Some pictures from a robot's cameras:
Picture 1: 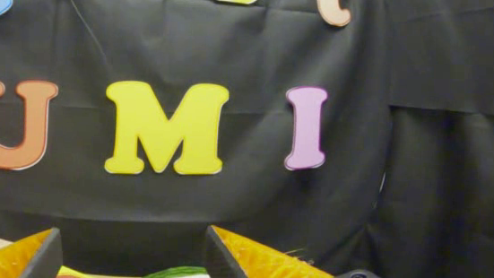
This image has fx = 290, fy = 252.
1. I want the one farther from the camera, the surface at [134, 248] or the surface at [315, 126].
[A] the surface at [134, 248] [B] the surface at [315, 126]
[B] the surface at [315, 126]
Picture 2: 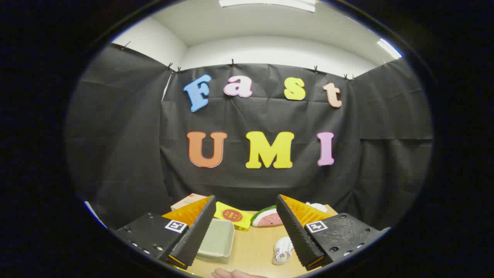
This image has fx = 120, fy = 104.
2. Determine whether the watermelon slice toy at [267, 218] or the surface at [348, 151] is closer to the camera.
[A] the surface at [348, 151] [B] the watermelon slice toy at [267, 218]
[B] the watermelon slice toy at [267, 218]
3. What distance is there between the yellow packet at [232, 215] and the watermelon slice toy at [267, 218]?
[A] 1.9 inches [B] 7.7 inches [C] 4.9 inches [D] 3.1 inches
[B] 7.7 inches
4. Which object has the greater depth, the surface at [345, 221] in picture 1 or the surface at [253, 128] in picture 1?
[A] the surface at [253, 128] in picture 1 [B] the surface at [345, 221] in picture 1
[B] the surface at [345, 221] in picture 1
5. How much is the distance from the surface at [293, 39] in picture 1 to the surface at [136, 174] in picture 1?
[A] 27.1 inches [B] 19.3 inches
[A] 27.1 inches
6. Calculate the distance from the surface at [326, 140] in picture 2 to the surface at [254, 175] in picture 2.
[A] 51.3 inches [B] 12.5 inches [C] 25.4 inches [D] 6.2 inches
[C] 25.4 inches
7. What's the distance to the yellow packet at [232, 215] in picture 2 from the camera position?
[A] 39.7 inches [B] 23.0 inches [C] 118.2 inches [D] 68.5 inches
[B] 23.0 inches
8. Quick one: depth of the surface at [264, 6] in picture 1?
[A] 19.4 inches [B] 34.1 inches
[B] 34.1 inches
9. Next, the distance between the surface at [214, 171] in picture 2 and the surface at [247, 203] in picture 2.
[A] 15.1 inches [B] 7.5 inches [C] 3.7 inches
[A] 15.1 inches
